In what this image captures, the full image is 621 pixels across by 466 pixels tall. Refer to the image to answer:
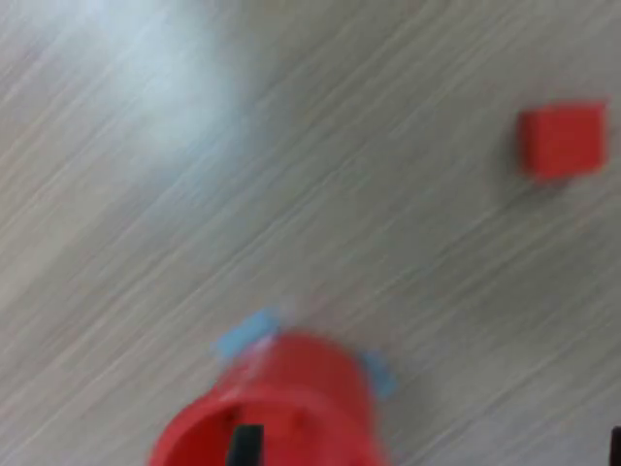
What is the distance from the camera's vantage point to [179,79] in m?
0.27

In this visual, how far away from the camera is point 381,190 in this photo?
0.27 meters

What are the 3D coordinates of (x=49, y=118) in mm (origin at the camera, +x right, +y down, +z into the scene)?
(-121, -54, 277)

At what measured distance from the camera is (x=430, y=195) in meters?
0.27

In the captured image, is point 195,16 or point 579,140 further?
point 195,16

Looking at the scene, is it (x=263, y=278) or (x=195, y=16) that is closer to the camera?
(x=195, y=16)

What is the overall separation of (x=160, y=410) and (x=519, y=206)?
0.661 feet

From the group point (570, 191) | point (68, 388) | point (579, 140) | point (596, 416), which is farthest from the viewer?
point (68, 388)

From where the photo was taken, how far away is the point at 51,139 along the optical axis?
27.9 cm

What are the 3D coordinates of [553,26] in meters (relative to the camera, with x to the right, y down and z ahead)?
(0.100, -0.085, 0.246)

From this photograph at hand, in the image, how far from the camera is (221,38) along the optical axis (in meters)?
0.26

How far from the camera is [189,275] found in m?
0.29

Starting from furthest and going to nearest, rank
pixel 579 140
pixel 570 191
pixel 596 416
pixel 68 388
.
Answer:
pixel 68 388 → pixel 596 416 → pixel 570 191 → pixel 579 140

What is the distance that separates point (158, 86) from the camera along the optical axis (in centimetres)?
26.9

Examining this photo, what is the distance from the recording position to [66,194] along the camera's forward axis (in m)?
0.28

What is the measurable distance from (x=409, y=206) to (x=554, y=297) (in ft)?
0.25

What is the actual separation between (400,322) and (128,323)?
134mm

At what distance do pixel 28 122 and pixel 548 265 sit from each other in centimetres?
24.7

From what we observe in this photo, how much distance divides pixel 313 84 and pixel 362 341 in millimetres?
122

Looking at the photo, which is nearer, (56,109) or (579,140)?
(579,140)

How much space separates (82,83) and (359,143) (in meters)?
0.13

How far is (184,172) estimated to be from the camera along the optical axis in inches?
10.88

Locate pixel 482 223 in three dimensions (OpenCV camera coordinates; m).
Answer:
(0.078, -0.005, 0.267)
